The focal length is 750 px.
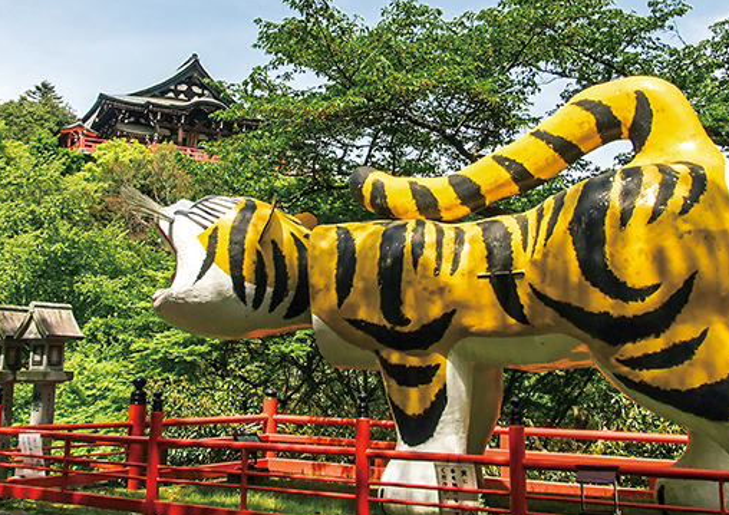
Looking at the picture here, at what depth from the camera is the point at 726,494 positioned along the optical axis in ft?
17.2

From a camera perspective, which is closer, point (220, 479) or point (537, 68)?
point (220, 479)

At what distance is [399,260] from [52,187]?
14.9m

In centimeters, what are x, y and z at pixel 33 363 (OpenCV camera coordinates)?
(-330, 106, 761)

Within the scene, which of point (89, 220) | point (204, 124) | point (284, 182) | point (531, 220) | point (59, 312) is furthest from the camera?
point (204, 124)

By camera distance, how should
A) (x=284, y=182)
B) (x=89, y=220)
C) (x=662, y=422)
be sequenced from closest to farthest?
(x=662, y=422), (x=284, y=182), (x=89, y=220)

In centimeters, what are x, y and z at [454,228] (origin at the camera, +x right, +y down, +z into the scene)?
(70, -22, 577)

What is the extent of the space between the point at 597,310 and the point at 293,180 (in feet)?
26.2

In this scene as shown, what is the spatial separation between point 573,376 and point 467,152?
3.91 m

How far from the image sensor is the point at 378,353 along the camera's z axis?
5.87 m

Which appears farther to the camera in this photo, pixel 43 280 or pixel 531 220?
pixel 43 280

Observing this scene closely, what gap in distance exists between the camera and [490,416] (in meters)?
6.27

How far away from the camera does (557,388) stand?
11.9 metres

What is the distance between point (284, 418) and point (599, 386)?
5.68 meters

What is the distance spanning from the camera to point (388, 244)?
19.1ft

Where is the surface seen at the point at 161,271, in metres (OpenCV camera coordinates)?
(-3.47, 0.24, 12.92)

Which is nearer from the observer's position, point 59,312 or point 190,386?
point 59,312

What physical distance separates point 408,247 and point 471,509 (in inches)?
77.6

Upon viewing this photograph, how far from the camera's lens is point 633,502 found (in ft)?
19.7

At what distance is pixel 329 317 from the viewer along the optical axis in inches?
236

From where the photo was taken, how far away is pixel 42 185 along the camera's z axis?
18241 millimetres

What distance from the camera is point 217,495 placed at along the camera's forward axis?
7.67 metres

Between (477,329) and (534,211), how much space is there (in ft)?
3.17
